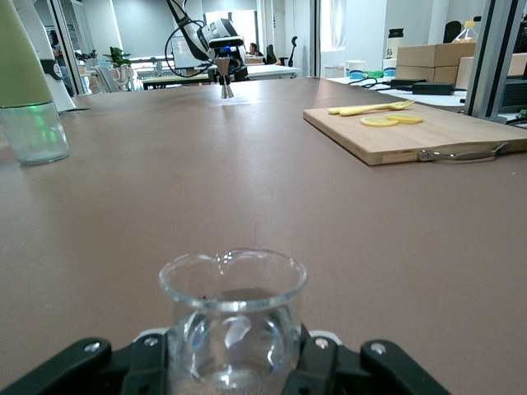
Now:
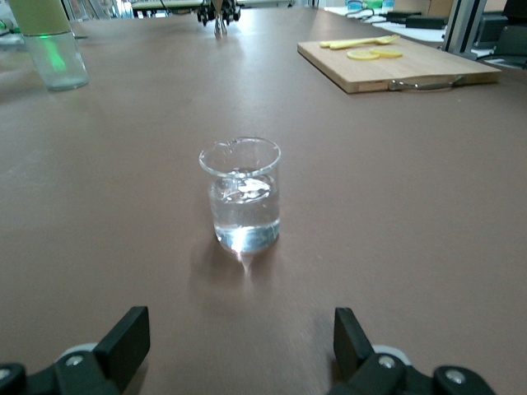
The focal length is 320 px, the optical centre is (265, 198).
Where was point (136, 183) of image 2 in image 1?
[71, 313]
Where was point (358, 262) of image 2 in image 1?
out of view
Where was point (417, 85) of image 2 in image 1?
[452, 155]
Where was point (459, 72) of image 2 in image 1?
[501, 139]
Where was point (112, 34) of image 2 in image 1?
[114, 106]
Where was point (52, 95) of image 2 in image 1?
[22, 170]
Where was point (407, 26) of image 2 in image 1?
[414, 93]
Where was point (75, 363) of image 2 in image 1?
on the gripper
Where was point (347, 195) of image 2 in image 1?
[409, 345]
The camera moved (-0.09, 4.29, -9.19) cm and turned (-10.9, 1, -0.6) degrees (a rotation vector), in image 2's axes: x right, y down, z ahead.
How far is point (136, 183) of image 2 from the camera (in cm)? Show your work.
In image 1: (71, 313)
Lens distortion: small
Without the rotation = (71, 313) rotated by (10.9, -1, 0.6) degrees = (72, 247)
Parallax in x = 72 - 136 = -64 px
Pixels from centre = 72 - 265 = -193 px
Depth = (focal length * move right - pixels from centre * move ahead) / parallax = (320 * (-0.09) - (-193) * (-9.19)) / (-64) = (-28.8 - 1773.67) / (-64) = -1802.47 / (-64) = 28.2 cm
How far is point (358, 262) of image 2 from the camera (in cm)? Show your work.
In image 1: out of view, so can't triangulate
Estimated depth ≈ 19.3 cm
